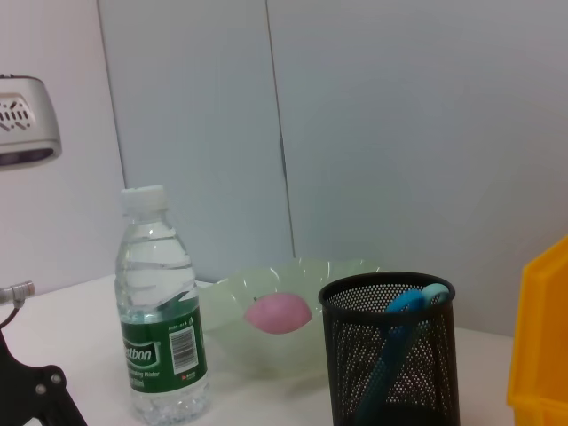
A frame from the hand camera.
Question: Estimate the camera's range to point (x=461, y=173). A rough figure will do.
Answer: Point (x=461, y=173) sits about 20 inches away.

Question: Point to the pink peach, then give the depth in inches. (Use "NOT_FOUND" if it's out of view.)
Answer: (x=278, y=314), 19 inches

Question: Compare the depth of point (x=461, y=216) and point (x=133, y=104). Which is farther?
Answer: The farther one is point (x=133, y=104).

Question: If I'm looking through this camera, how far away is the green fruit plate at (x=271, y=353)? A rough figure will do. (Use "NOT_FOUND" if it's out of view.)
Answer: Estimated at 17 inches.

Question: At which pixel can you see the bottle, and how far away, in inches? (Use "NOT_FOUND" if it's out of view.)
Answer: (x=159, y=325), 15 inches

